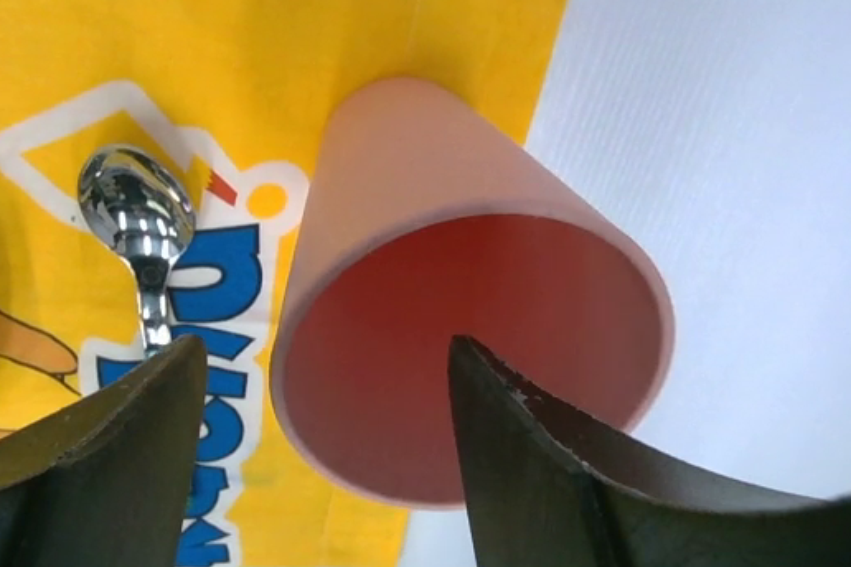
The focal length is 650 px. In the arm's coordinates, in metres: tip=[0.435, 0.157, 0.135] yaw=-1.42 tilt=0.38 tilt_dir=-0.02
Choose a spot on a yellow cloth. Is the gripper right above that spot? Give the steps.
Yellow cloth: pixel (14, 2)
Going straight down, the gripper lands at: (308, 165)
Offset right in the image ≈ -0.095 m
Offset up in the image ≈ 0.059 m
Image right, in the arm's axes = (cos(yaw), sin(yaw)) = (cos(-1.42), sin(-1.42)) = (0.150, -0.989)
Image up, in the arm's axes = (-sin(yaw), cos(yaw)) = (0.989, 0.150)
Move = offset right × image right + offset up × image up = -0.095 × (0.150, -0.989) + 0.059 × (0.989, 0.150) = (0.044, 0.103) m
Target = tip + move = (0.435, 0.157) + (0.044, 0.103) = (0.479, 0.260) m
Length of the move = √(0.044² + 0.103²) = 0.112 m
Lined up (within 0.02 m)? 0.112 ≥ 0.02, so no
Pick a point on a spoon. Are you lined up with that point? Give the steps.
Spoon: pixel (137, 208)
Going straight down, the gripper lands at: (308, 165)
Offset right in the image ≈ -0.061 m
Offset up in the image ≈ -0.008 m
Image right, in the arm's axes = (cos(yaw), sin(yaw)) = (cos(-1.42), sin(-1.42)) = (0.150, -0.989)
Image up, in the arm's axes = (-sin(yaw), cos(yaw)) = (0.989, 0.150)
Move = offset right × image right + offset up × image up = -0.061 × (0.150, -0.989) + (-0.008) × (0.989, 0.150) = (-0.017, 0.059) m
Target = tip + move = (0.435, 0.157) + (-0.017, 0.059) = (0.418, 0.216) m
Length of the move = √((-0.017)² + 0.059²) = 0.061 m
Lined up (within 0.02 m)? 0.061 ≥ 0.02, so no
